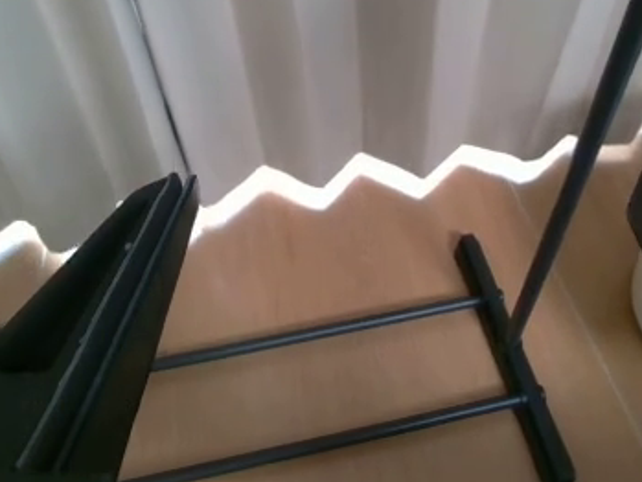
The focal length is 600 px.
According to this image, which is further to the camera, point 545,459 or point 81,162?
point 81,162

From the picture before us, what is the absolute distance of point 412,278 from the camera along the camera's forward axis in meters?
1.006

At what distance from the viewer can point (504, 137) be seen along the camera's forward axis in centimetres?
109.7

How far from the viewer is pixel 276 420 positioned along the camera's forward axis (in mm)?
875

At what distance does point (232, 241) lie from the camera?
1.075 m

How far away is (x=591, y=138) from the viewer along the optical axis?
552 millimetres

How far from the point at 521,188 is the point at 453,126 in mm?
186

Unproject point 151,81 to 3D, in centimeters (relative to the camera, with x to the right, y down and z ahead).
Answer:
(-22.9, -22.0, 84.1)

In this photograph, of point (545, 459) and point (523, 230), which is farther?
point (523, 230)

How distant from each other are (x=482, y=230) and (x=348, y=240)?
0.787 feet

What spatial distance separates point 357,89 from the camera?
0.988m

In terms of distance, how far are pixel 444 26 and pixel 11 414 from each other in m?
0.876

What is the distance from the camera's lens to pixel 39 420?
12.7 centimetres

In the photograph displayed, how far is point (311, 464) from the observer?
0.833 m

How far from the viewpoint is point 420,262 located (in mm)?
1027

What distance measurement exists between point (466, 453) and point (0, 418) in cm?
79.0

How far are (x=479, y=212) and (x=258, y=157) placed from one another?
1.342 ft

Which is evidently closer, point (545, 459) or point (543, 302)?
point (545, 459)

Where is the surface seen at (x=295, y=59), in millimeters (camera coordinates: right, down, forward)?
(-35, -266, 878)

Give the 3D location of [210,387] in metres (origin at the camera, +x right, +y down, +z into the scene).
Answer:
(-0.158, 0.213, 0.913)

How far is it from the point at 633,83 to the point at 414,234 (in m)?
0.474
